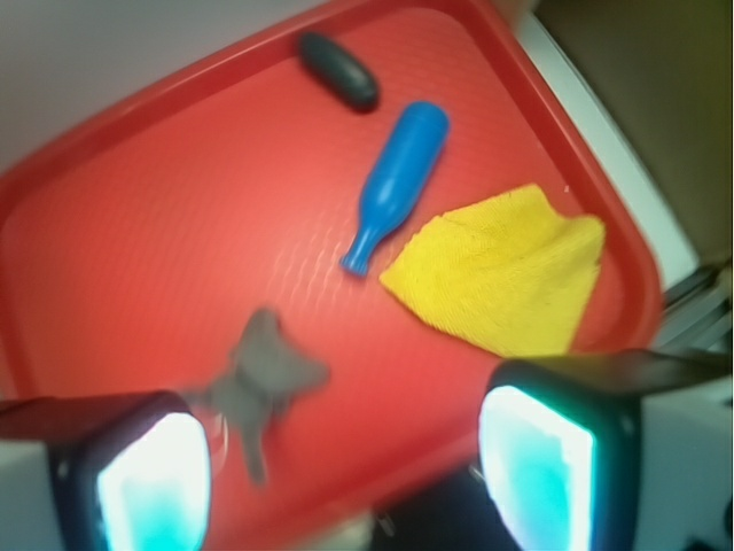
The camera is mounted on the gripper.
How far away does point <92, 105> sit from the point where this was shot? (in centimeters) 25.6
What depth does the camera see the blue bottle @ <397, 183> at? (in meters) 0.228
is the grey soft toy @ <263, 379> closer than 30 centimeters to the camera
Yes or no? yes
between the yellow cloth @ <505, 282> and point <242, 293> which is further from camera point <242, 293>
